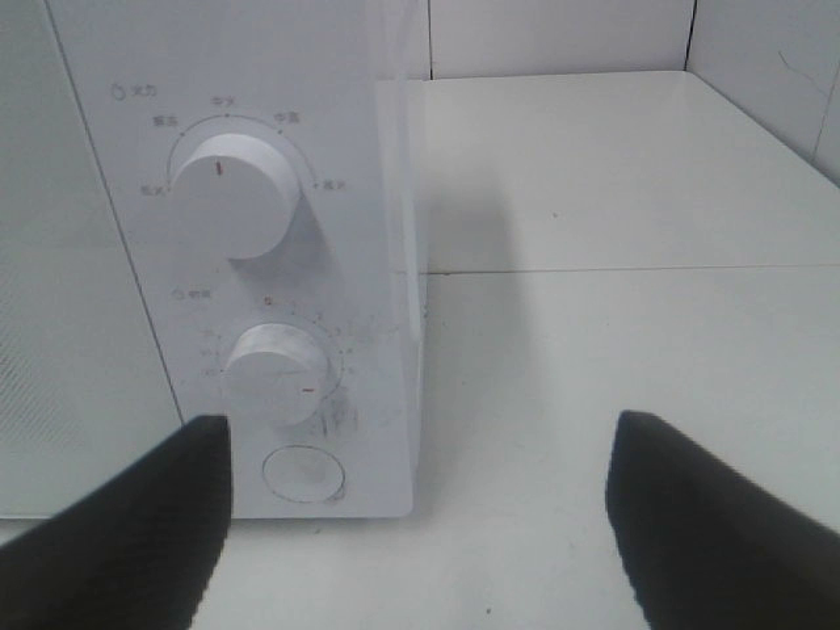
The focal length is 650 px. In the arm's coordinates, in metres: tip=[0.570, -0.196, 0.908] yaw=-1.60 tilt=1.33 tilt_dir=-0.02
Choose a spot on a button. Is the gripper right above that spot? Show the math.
Button: at (303, 474)
Where the gripper would land: below the image
Error right in the image ≈ -0.050 m
Error up in the image ≈ 0.111 m
Image right, in the arm's axes = (cos(yaw), sin(yaw)) = (cos(-1.60), sin(-1.60)) = (-0.029, -1.000)
Image up, in the arm's axes = (-sin(yaw), cos(yaw)) = (1.000, -0.029)
Move = error right × image right + error up × image up = -0.050 × (-0.029, -1.000) + 0.111 × (1.000, -0.029) = (0.112, 0.047) m
Goal = tip + move = (0.570, -0.196) + (0.112, 0.047) = (0.682, -0.149) m
Distance to move = √(0.112² + 0.047²) = 0.121 m
Lined up (within 0.02 m)? 0.121 ≥ 0.02, so no
